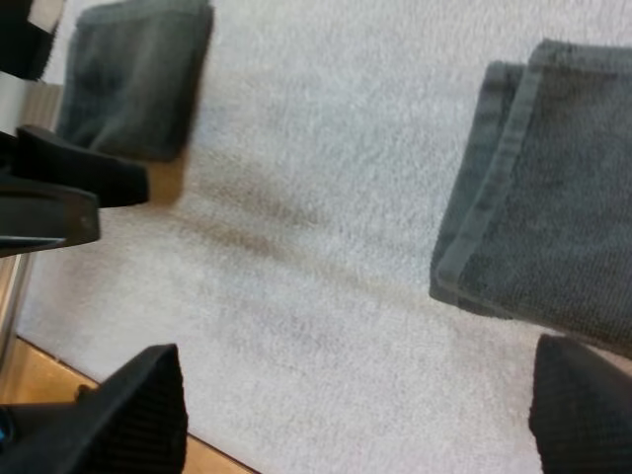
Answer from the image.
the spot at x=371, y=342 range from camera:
15.1 inches
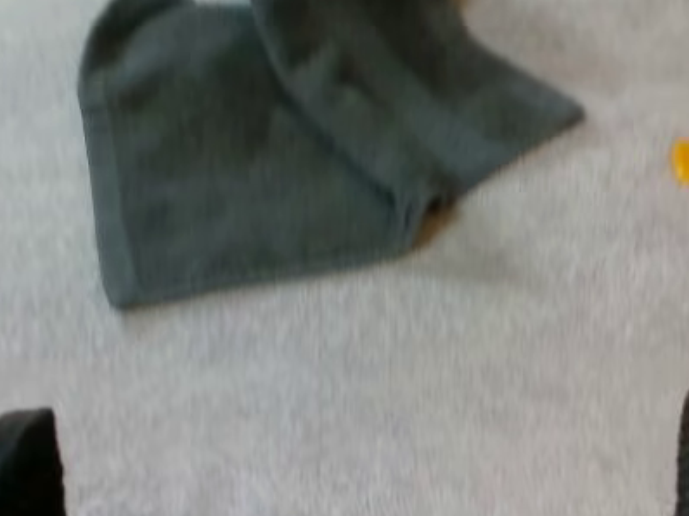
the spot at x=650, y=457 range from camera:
14.7 inches
